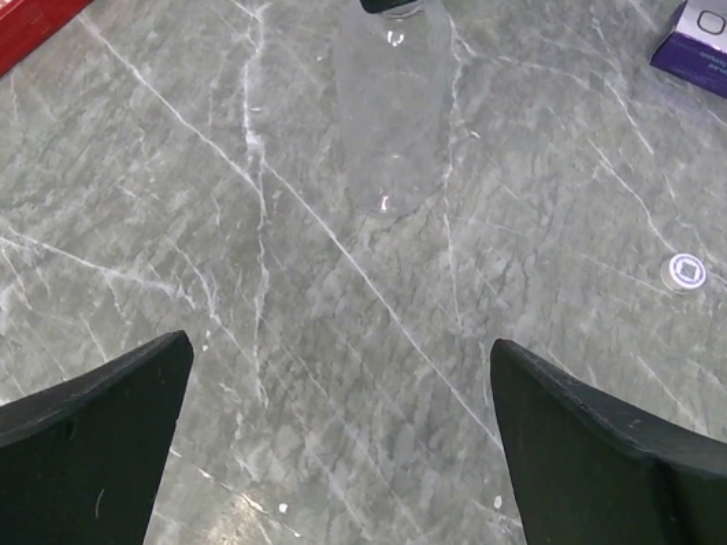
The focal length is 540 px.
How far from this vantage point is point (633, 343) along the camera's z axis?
0.40m

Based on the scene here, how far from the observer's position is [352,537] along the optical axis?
0.34 meters

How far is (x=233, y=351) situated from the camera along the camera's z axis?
1.247ft

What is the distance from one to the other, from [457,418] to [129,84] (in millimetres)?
383

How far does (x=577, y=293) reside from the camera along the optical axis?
41.3cm

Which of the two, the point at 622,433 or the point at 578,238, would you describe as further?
the point at 578,238

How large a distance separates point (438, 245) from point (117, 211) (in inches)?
9.89

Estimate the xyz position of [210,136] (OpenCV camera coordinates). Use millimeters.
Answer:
(-127, -112, 444)

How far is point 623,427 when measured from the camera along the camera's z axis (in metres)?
0.09

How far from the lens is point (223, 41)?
0.48 meters

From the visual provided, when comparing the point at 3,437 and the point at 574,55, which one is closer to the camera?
the point at 3,437

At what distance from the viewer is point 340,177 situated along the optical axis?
0.44 m

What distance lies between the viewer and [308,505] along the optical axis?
346 mm

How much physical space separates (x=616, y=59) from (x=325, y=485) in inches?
17.87

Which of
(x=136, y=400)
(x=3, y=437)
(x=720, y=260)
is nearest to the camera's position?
(x=3, y=437)

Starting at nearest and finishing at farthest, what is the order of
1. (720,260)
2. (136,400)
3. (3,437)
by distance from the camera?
(3,437)
(136,400)
(720,260)

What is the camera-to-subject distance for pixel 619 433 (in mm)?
82

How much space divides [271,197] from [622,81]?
0.34m

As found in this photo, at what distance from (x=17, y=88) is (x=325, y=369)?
13.92 inches

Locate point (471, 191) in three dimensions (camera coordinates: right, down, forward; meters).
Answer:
(0.088, -0.066, 0.440)

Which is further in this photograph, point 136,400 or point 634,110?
point 634,110

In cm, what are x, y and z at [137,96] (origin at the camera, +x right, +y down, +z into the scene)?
(-19.1, -14.9, 45.3)

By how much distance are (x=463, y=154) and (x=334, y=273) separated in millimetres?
152
